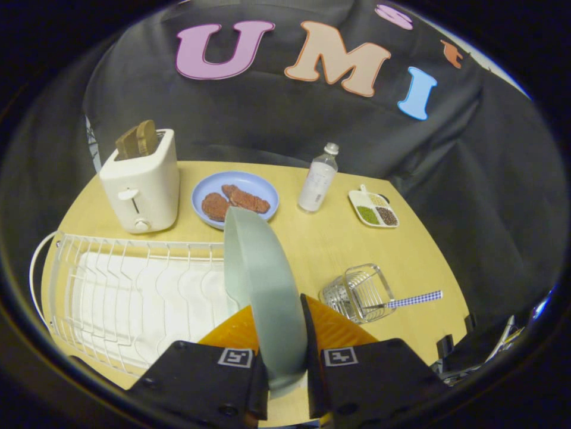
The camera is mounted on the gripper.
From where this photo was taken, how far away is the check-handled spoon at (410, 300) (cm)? Roughly 20.7 cm.
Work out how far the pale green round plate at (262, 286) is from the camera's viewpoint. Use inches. 3.2 in.
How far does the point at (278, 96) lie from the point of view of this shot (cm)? The camera is 55.0 cm from the point at (278, 96).
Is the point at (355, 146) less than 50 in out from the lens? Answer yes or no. Yes
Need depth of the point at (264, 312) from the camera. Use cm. 7.4 cm or so.
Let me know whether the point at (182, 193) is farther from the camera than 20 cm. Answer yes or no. Yes
